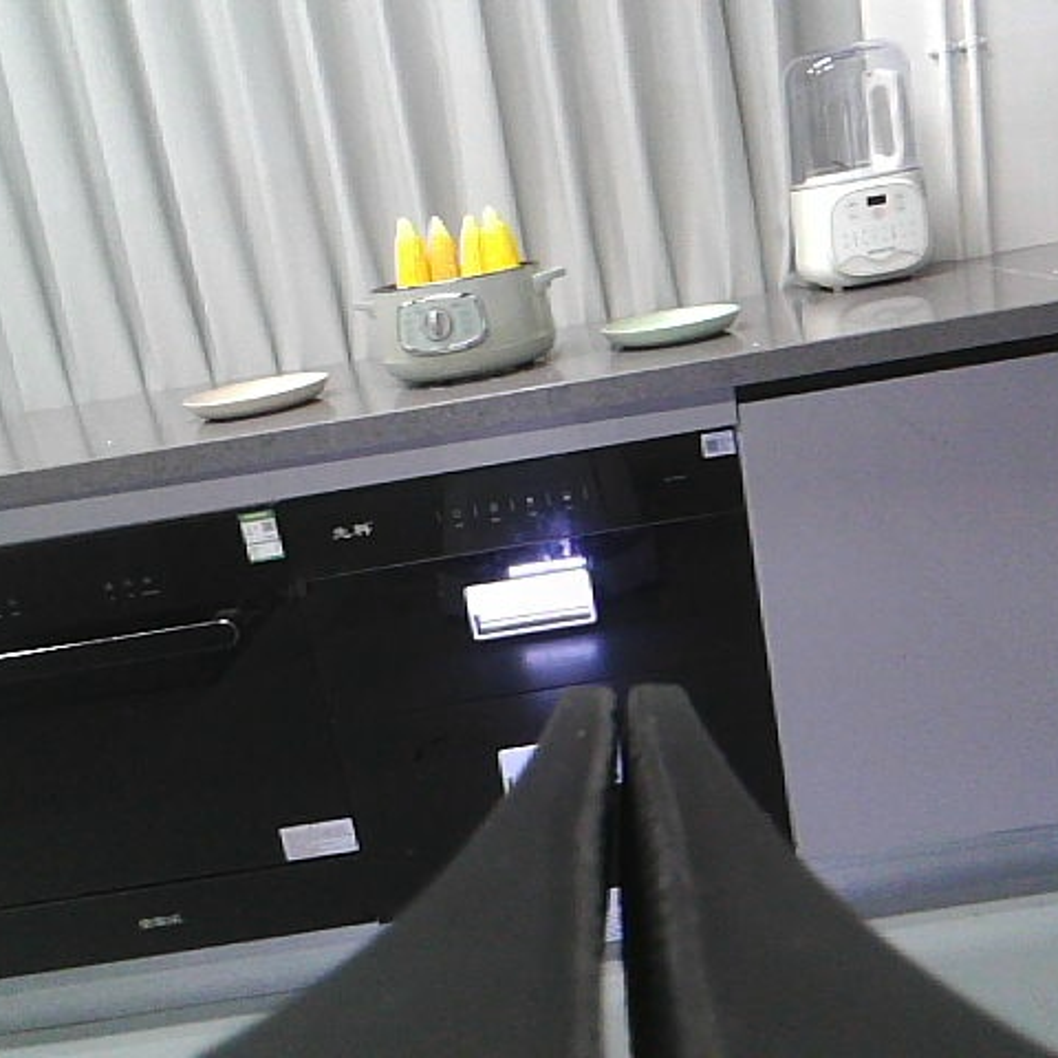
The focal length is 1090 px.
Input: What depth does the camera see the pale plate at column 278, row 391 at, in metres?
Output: 1.492m
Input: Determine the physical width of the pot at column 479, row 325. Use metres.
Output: 0.126m
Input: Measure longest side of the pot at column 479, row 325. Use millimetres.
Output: 247mm
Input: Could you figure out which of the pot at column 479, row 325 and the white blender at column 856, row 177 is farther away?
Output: The white blender
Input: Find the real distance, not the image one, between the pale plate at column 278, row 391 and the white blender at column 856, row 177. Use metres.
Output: 0.926m
